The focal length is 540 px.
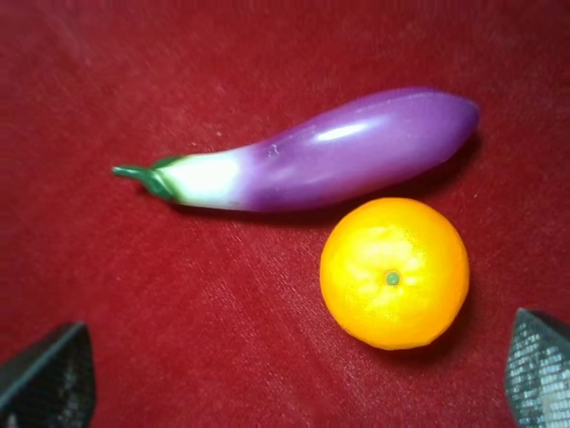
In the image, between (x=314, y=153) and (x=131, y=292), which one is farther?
(x=131, y=292)

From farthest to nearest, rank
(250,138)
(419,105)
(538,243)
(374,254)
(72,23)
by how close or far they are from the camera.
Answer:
(72,23)
(250,138)
(538,243)
(419,105)
(374,254)

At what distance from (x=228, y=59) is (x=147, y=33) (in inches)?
2.24

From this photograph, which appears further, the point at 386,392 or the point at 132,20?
the point at 132,20

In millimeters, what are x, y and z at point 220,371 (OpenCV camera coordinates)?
(-40, 94, 326)

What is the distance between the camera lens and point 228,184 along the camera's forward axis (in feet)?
0.970

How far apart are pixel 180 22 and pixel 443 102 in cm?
17.3

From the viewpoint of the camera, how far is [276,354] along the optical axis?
321 millimetres

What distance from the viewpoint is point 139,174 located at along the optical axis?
311 mm

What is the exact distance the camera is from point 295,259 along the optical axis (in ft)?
1.059

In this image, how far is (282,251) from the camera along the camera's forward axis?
1.064 ft

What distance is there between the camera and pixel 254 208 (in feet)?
0.986

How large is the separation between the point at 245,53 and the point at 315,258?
13.2 centimetres

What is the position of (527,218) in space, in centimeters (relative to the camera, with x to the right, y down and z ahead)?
(13.3, 0.2, 30.2)

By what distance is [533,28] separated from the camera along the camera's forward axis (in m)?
0.308

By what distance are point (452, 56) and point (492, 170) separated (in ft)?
0.227

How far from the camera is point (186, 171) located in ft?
0.998

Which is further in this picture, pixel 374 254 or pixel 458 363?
pixel 458 363

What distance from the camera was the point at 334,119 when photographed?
0.278 m

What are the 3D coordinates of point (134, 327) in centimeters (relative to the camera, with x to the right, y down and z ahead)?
(-9.4, 7.0, 33.7)

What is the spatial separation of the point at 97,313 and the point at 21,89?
15.5 centimetres

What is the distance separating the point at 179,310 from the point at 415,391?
14.6 cm

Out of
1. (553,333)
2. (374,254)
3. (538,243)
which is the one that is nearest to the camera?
(553,333)
